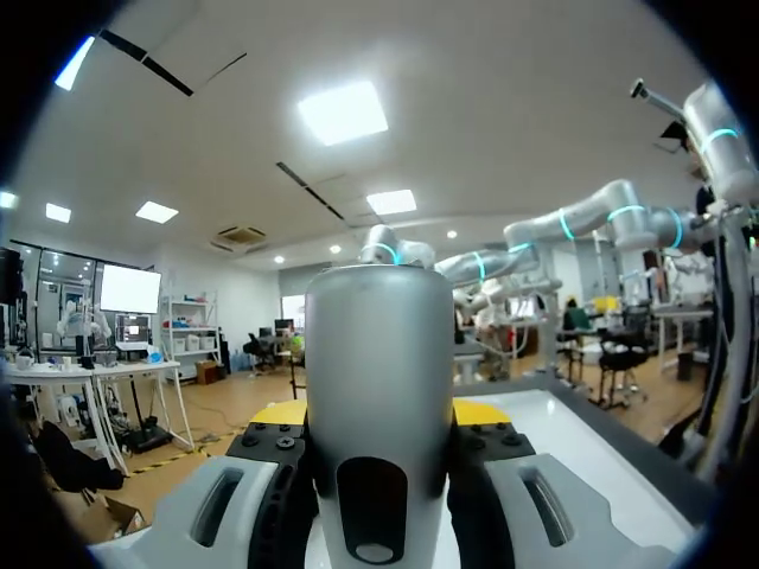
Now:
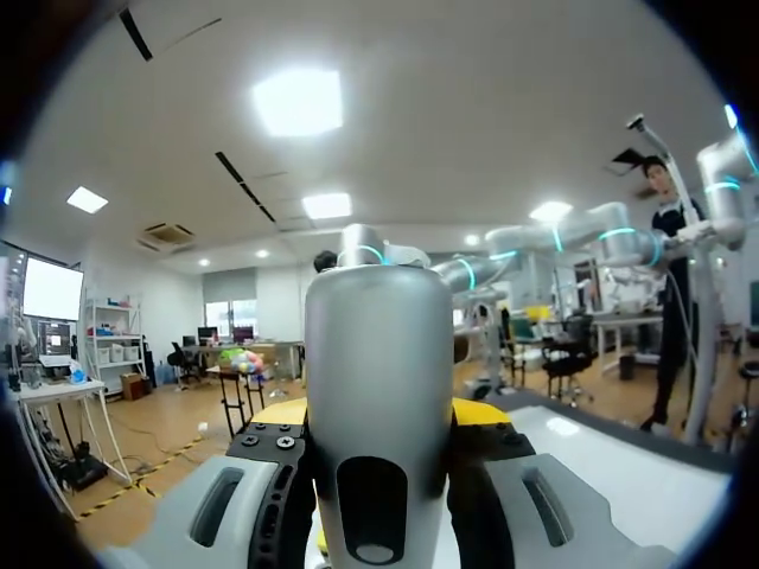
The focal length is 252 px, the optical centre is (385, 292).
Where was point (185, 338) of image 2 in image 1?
[262, 329]
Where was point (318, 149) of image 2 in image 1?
[372, 152]
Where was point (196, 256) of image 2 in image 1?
[269, 254]
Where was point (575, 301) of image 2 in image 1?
[643, 292]
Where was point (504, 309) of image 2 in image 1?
[571, 300]
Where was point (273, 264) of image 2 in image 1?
[347, 259]
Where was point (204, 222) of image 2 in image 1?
[275, 223]
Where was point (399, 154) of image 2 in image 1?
[449, 149]
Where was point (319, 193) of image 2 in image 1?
[381, 191]
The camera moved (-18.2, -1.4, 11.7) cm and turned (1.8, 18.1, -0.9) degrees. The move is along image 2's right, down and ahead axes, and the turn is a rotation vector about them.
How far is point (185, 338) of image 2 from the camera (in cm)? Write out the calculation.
Match in image 1: (262, 329)
Lens distortion: too large to triangulate
Depth: about 394.5 cm
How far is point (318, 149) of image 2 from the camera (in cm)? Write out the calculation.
Match in image 1: (372, 152)
Lens distortion: too large to triangulate
Depth: about 202.2 cm
